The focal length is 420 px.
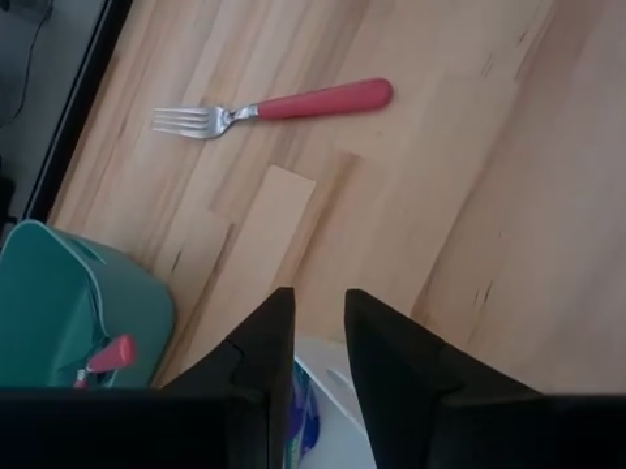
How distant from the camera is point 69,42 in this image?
212.2cm

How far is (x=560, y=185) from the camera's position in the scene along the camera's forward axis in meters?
0.220

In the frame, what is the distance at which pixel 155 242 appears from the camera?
351mm

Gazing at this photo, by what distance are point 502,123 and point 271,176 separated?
15.1 centimetres

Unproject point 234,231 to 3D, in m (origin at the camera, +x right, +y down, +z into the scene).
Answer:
(-0.059, -0.002, 0.313)

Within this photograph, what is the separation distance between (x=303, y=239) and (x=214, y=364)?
221 mm

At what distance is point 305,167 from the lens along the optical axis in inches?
11.51

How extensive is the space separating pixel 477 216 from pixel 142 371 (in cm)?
25.3

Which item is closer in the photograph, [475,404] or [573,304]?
[475,404]

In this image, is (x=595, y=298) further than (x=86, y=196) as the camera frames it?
No

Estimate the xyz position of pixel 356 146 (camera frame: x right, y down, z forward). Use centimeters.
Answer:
(2.8, -5.7, 27.7)

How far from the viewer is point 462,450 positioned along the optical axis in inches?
2.08

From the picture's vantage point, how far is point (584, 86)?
22.2 cm

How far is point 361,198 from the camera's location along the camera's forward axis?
26.9 centimetres

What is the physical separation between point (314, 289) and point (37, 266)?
242 mm

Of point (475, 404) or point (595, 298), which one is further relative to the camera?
point (595, 298)

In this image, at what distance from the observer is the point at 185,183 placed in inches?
13.59

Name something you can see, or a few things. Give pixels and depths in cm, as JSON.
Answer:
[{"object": "teal bin", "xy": [43, 313], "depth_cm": 36.2}]
